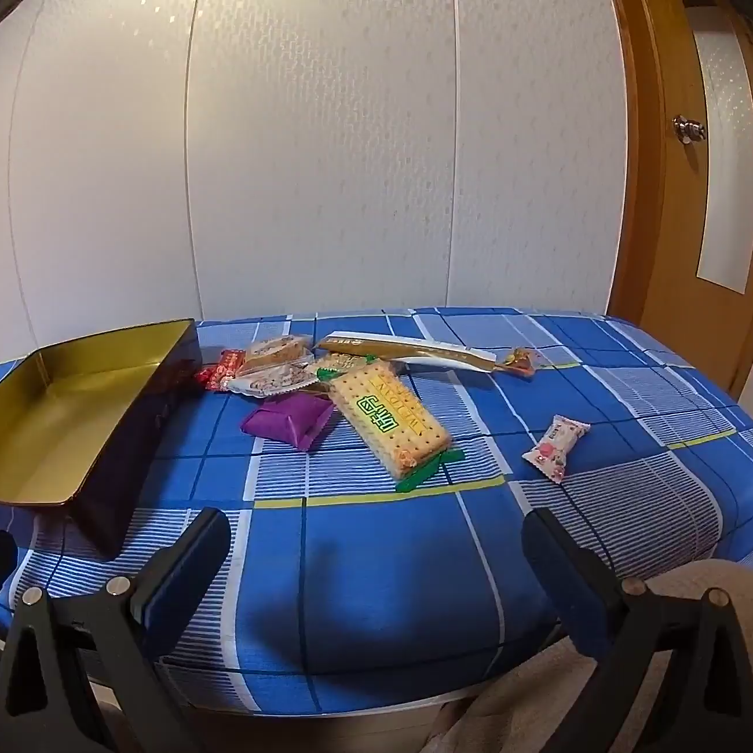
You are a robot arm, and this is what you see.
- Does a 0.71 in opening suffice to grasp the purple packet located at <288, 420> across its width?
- Nope.
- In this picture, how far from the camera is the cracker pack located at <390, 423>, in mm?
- 244 mm.
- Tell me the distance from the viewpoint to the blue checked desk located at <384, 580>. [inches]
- 6.8 in.
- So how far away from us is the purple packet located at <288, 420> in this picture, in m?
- 0.246 m.
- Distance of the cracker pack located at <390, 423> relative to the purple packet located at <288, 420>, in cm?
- 7.1 cm.
